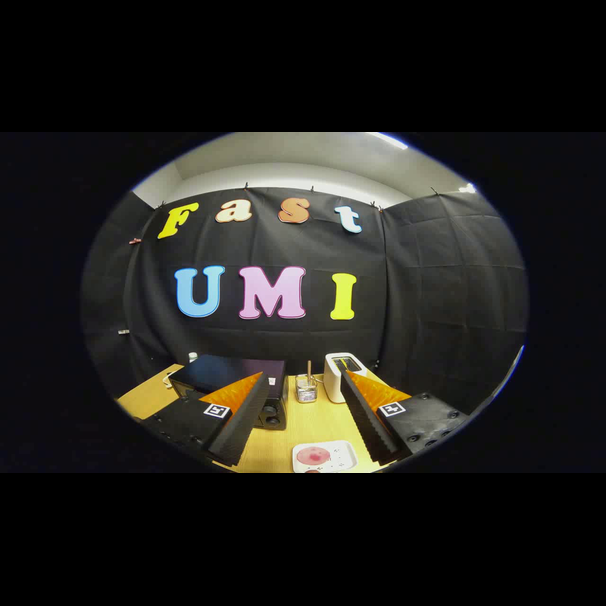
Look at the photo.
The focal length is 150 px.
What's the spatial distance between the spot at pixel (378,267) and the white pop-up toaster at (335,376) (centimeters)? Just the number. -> 87.7
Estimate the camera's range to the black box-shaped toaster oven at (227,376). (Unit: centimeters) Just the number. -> 34.8
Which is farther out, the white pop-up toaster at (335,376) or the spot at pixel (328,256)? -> spot at pixel (328,256)
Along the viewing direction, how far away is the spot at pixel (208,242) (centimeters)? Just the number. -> 71.8
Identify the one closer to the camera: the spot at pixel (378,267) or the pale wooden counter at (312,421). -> pale wooden counter at (312,421)
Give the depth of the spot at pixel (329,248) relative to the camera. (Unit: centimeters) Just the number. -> 88.9
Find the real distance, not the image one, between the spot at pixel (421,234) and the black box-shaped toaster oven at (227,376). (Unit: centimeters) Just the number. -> 130.5
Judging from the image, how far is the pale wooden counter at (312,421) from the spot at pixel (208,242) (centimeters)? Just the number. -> 112.2
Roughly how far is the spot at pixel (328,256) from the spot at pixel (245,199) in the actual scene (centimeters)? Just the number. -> 77.6
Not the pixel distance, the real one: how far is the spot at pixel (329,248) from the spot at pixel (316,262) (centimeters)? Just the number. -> 15.0
